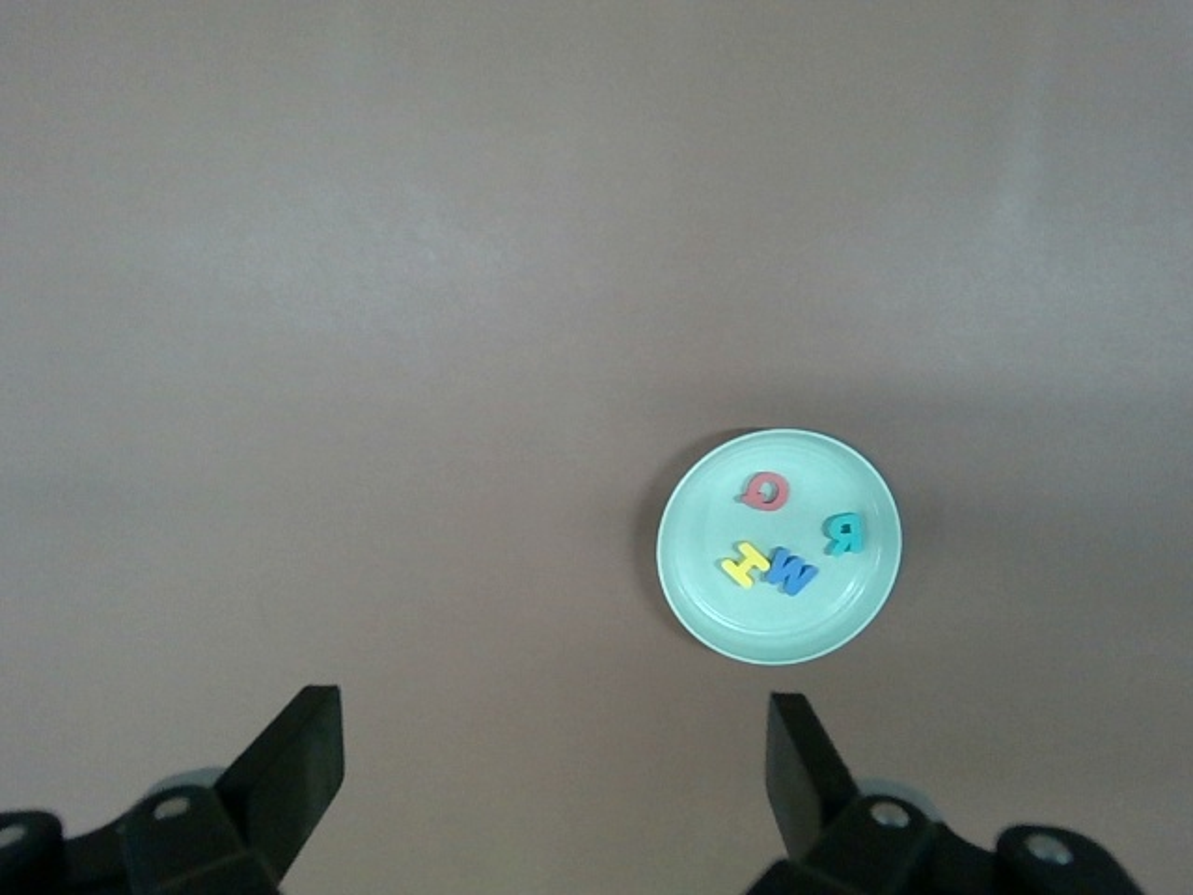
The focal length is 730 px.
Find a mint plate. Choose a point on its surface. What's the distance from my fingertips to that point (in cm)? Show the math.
Where the fingertips would meet: pixel (557, 728), depth ≈ 16.4 cm
Mint plate: pixel (780, 543), depth ≈ 60.7 cm
Ahead = object depth − fingertip depth = 60.7 − 16.4 = 44.3 cm
Right of the fingertips ≈ 16.0 cm
Down from the fingertips ≈ 1.2 cm
Distance = √(ahead² + right² + down²) = √(44.3² + 16.0² + 1.2²) = 47.1 cm
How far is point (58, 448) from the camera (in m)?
0.594
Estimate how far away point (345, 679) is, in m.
0.632
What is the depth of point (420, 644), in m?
0.627
